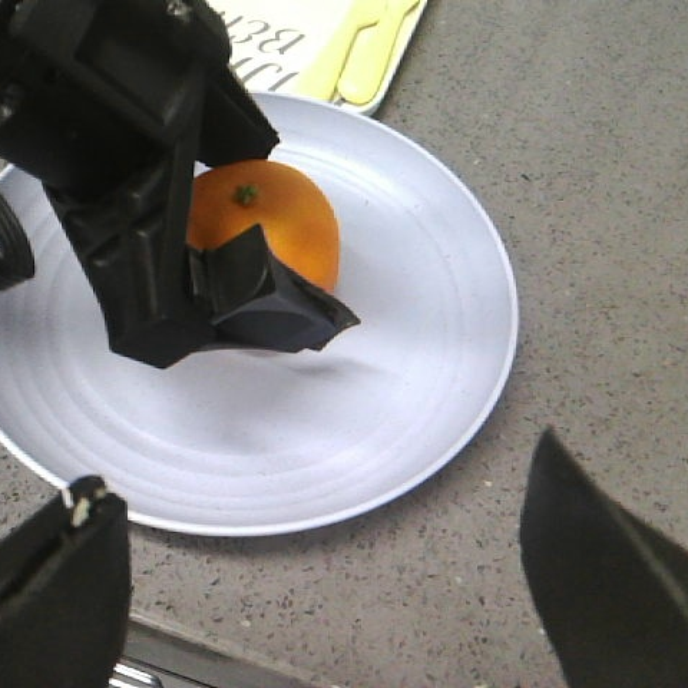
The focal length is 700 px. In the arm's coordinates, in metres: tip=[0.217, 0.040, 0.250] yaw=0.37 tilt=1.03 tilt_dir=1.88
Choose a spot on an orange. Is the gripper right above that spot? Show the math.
Orange: at (242, 194)
Where the gripper would land: below the picture
Offset right in the picture ≈ -0.021 m
Offset up in the picture ≈ 0.155 m
Picture right, in the arm's axes = (cos(yaw), sin(yaw)) = (cos(0.37), sin(0.37)) = (0.932, 0.362)
Picture up, in the arm's axes = (-sin(yaw), cos(yaw)) = (-0.362, 0.932)
Move = offset right × picture right + offset up × picture up = -0.021 × (0.932, 0.362) + 0.155 × (-0.362, 0.932) = (-0.076, 0.137) m
Target = tip + move = (0.217, 0.040) + (-0.076, 0.137) = (0.141, 0.177) m
Distance to move = √((-0.076)² + 0.137²) = 0.157 m
Lined up (within 0.02 m)? 0.157 ≥ 0.02, so no
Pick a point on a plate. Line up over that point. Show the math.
Plate: at (227, 443)
Where the gripper would land: below the picture
Offset right in the picture ≈ -0.024 m
Offset up in the picture ≈ 0.087 m
Picture right, in the arm's axes = (cos(yaw), sin(yaw)) = (cos(0.37), sin(0.37)) = (0.932, 0.362)
Picture up, in the arm's axes = (-sin(yaw), cos(yaw)) = (-0.362, 0.932)
Move = offset right × picture right + offset up × picture up = -0.024 × (0.932, 0.362) + 0.087 × (-0.362, 0.932) = (-0.054, 0.072) m
Target = tip + move = (0.217, 0.040) + (-0.054, 0.072) = (0.163, 0.112) m
Distance to move = √((-0.054)² + 0.072²) = 0.090 m
Already lined up (within 0.02 m)? 0.090 ≥ 0.02, so no
